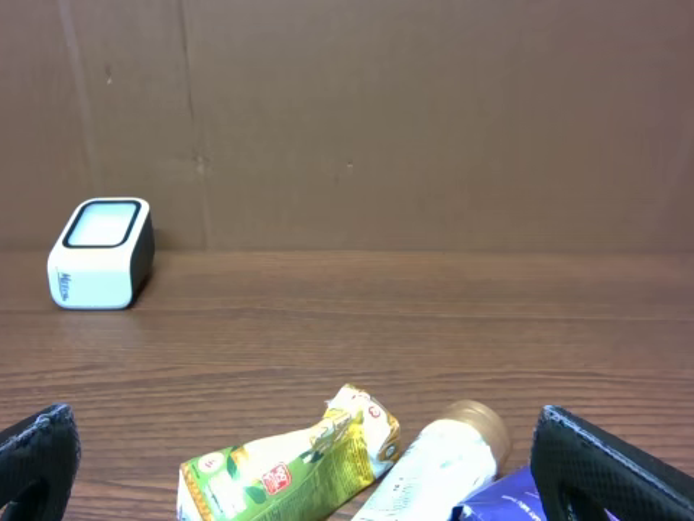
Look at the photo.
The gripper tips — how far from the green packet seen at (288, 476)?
Around 17.8 centimetres, I'd say.

